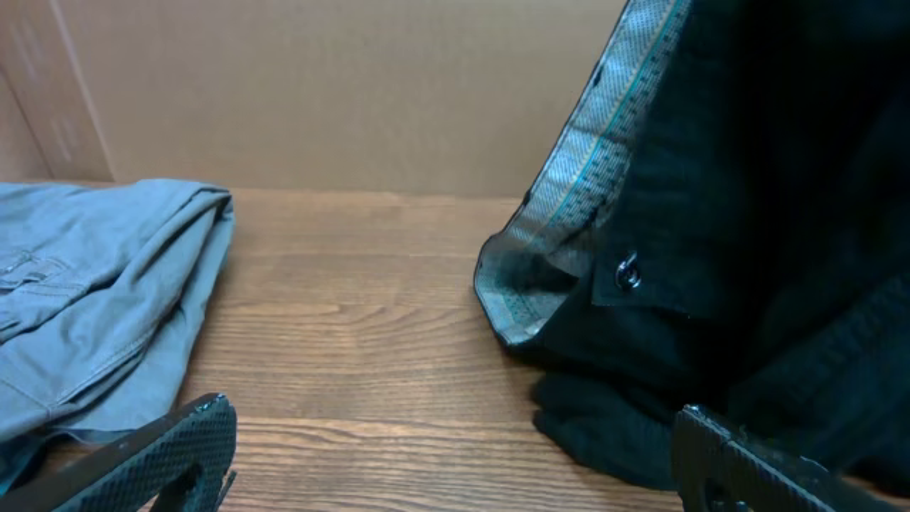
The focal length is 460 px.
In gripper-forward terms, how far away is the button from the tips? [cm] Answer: 12 cm
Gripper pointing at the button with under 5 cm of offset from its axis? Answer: No
